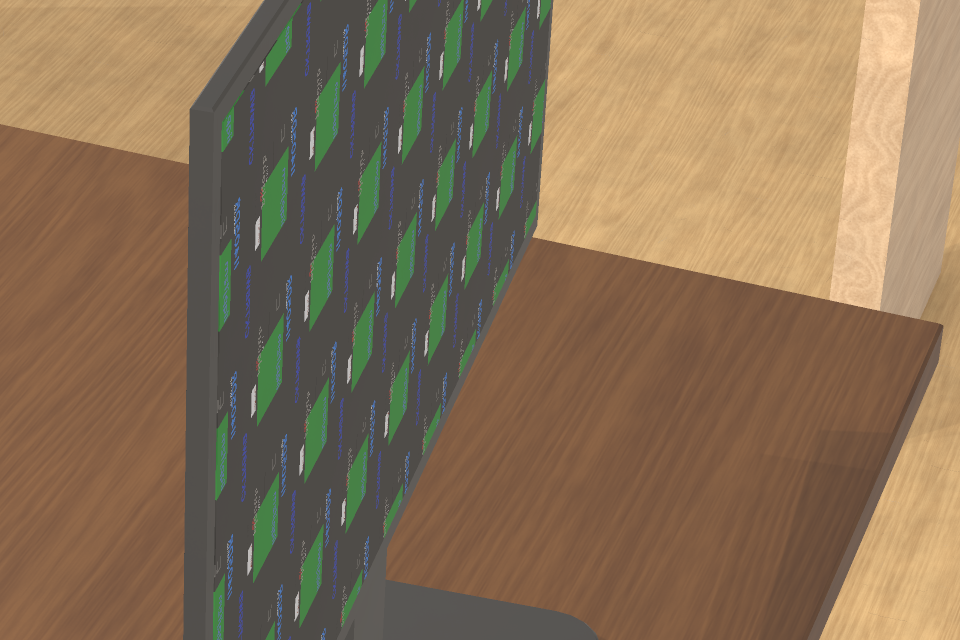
Query: distance camera the spot at x=577, y=57
[A] 1.83 metres [B] 3.62 metres
Result: B
Query: distance camera the spot at x=722, y=54
[A] 7.43 metres [B] 3.64 metres
Result: B
Query: distance camera the spot at x=253, y=585
[A] 4.18 metres [B] 1.28 metres [C] 2.31 metres [D] 0.71 metres
Result: B
Query: distance camera the spot at x=537, y=189
[A] 1.75 metres [B] 0.55 metres [C] 3.11 metres [D] 0.98 metres
Result: A
Query: distance camera the spot at x=479, y=187
[A] 0.48 metres [B] 0.88 metres [C] 2.88 metres [D] 1.59 metres
Result: D
